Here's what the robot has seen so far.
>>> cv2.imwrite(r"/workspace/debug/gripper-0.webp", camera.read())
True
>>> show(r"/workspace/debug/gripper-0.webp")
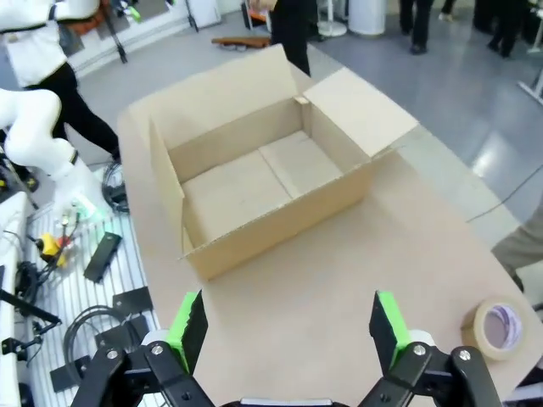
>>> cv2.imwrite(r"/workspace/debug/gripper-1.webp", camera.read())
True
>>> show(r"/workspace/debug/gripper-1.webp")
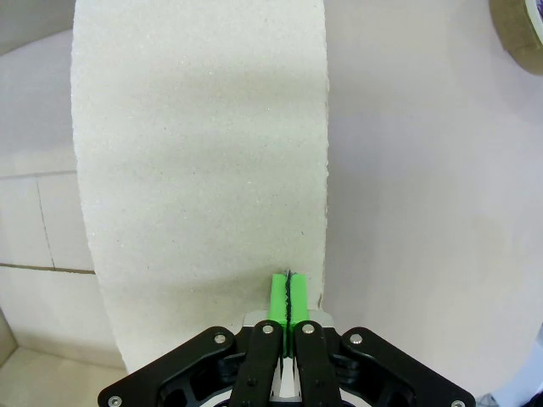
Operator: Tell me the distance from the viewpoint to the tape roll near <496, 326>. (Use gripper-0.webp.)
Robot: 40.2 cm
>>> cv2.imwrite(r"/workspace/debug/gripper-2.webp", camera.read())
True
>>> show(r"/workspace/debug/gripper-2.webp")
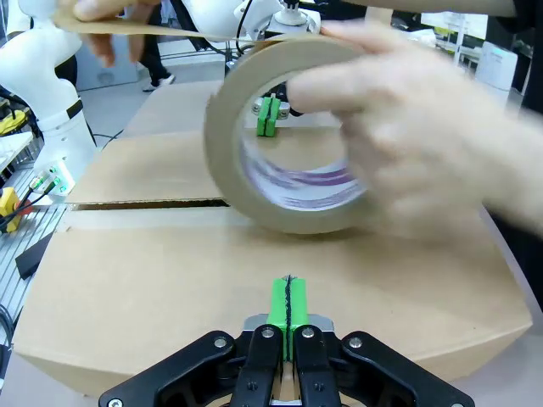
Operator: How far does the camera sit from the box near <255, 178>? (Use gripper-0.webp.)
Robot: 65.4 cm
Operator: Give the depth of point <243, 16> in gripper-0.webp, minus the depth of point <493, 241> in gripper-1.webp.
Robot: 297.1 cm
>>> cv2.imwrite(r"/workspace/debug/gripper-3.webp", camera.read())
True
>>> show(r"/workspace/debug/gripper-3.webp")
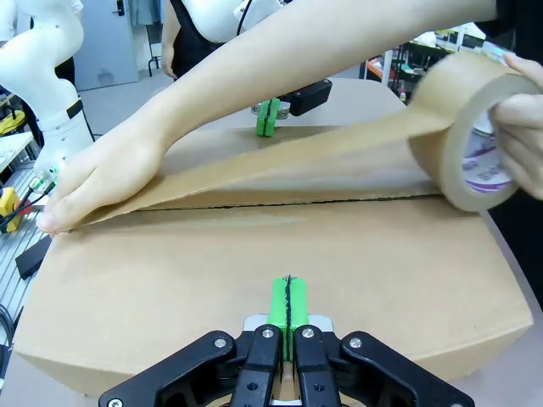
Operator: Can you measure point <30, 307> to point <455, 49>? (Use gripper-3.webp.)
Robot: 323.8 cm
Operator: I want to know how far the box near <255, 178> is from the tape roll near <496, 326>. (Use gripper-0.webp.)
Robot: 56.3 cm
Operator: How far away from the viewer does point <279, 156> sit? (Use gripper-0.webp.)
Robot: 68.5 cm
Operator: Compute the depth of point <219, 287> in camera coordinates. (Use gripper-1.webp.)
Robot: 13.9 cm
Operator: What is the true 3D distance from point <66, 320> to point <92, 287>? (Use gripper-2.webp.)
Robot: 2.8 cm
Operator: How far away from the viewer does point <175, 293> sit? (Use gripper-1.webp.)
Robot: 13.8 cm
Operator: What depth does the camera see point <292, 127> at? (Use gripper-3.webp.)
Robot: 33.0 cm
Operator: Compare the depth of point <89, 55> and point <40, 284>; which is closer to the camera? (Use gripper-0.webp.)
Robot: point <40, 284>
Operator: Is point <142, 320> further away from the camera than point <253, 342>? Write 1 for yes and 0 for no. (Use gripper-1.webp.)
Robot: 1
